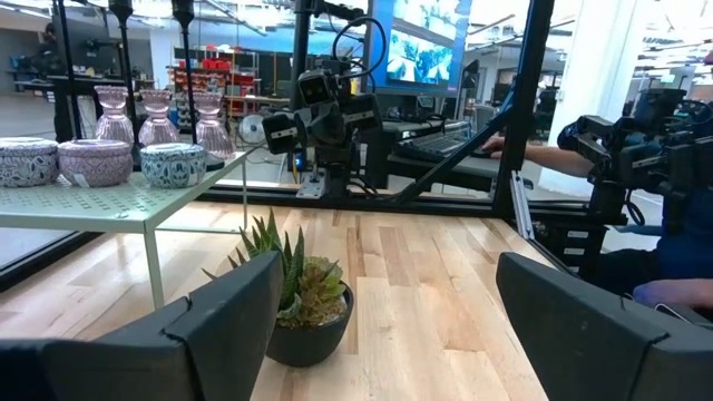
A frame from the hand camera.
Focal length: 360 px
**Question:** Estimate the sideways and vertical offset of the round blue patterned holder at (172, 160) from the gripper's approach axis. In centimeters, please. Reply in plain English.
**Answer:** In the tool frame, pointing the fingers straight at the round blue patterned holder at (172, 160) calls for a shift of 21.6 centimeters to the left and 3.5 centimeters down.

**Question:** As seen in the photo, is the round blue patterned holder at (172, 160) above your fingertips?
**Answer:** Yes.

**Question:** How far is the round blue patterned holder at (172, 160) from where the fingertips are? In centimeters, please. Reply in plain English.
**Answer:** The gap between the jaw tips and the round blue patterned holder at (172, 160) is about 36.1 centimeters.

